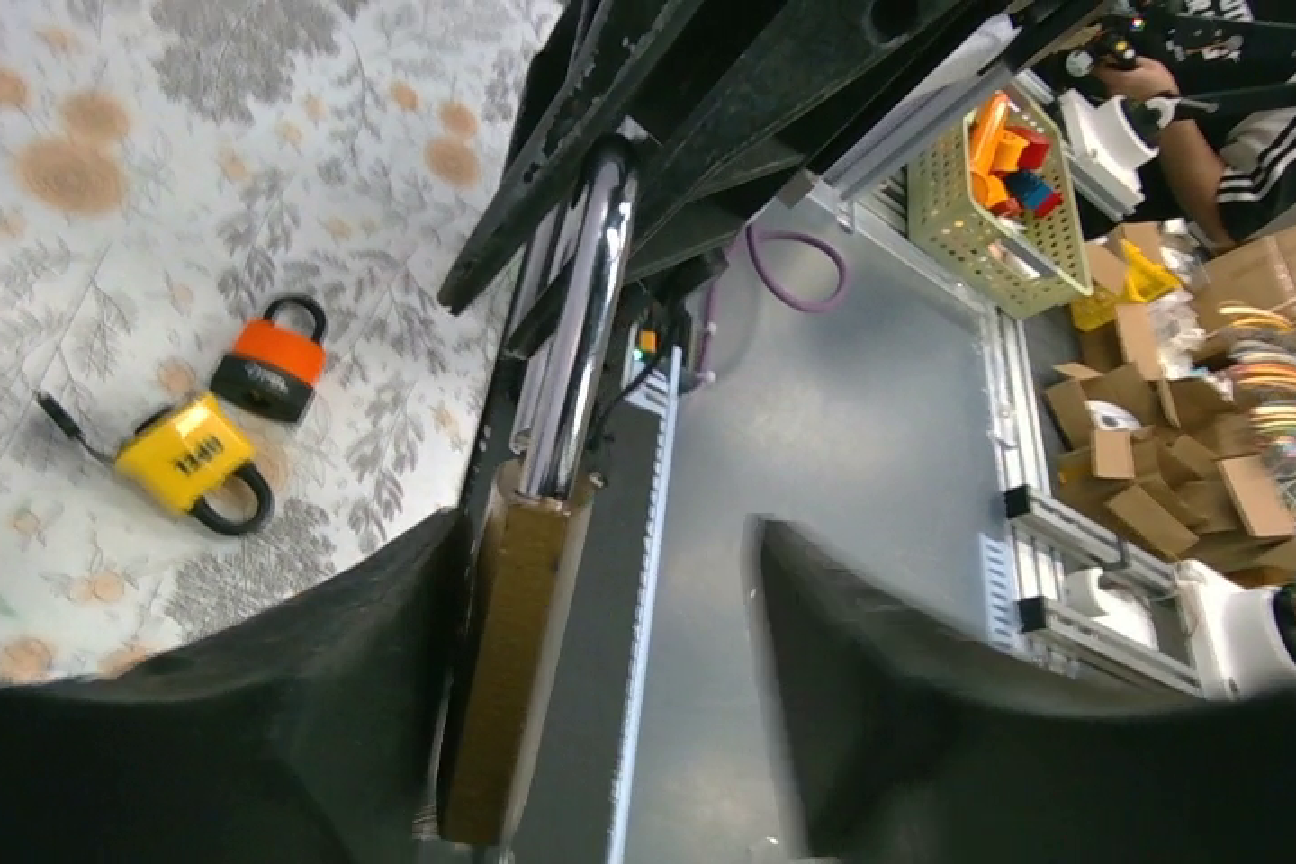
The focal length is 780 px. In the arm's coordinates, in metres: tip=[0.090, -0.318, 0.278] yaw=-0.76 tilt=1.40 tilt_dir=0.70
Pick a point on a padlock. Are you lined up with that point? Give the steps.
Padlock: at (269, 369)
Spot straight below the gripper: (303, 716)
Offset right in the image ≈ -0.052 m
Offset up in the image ≈ 0.153 m
Image right, in the arm's axes = (cos(yaw), sin(yaw)) = (cos(-0.76), sin(-0.76)) = (0.725, -0.689)
Image up, in the arm's axes = (-sin(yaw), cos(yaw)) = (0.689, 0.725)
Move = offset right × image right + offset up × image up = -0.052 × (0.725, -0.689) + 0.153 × (0.689, 0.725) = (0.068, 0.147) m
New position = tip + move = (0.090, -0.318) + (0.068, 0.147) = (0.158, -0.171) m
Length of the move = √(0.068² + 0.147²) = 0.162 m
Lined up (within 0.02 m)? 0.162 ≥ 0.02, so no
